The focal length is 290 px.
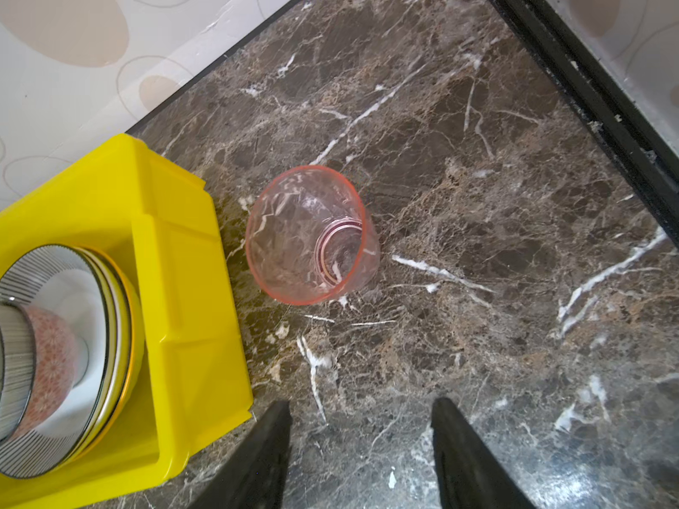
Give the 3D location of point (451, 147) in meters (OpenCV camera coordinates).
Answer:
(0.099, -0.088, 0.243)

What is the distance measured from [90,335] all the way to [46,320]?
47 mm

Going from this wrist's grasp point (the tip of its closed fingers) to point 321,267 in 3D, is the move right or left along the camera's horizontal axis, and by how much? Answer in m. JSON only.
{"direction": "left", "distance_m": 0.022}

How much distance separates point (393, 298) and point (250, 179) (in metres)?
0.196

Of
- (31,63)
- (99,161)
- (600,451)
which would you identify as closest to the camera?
(600,451)

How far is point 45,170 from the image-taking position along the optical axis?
0.453 m

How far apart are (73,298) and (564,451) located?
1.543 feet

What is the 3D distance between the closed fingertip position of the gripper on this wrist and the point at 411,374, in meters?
0.151

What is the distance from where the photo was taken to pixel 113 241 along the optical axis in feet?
1.176

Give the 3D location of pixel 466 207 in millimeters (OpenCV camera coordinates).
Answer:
(107, -37, 232)

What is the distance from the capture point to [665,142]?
223mm

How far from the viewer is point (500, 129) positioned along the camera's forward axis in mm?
231

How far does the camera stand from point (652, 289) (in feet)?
0.591

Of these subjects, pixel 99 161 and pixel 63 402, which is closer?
pixel 99 161

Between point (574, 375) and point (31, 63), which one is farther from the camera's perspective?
point (31, 63)

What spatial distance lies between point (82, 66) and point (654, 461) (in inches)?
24.94

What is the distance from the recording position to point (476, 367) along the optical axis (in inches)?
8.40

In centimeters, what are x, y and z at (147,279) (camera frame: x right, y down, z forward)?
(-13.1, 1.6, 20.8)

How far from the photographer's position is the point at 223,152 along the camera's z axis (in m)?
0.337

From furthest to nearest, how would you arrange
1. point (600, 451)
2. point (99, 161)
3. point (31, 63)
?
point (31, 63) > point (99, 161) > point (600, 451)

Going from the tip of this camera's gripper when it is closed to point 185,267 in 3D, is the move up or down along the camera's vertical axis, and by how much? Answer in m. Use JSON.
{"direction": "up", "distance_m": 0.040}

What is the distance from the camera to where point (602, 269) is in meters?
0.192

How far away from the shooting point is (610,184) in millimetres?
196

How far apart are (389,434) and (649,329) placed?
197 mm

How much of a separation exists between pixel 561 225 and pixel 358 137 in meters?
0.188

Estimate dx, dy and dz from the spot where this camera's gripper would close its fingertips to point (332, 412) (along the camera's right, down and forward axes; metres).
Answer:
(-0.012, 0.078, 0.155)

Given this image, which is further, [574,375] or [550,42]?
[550,42]
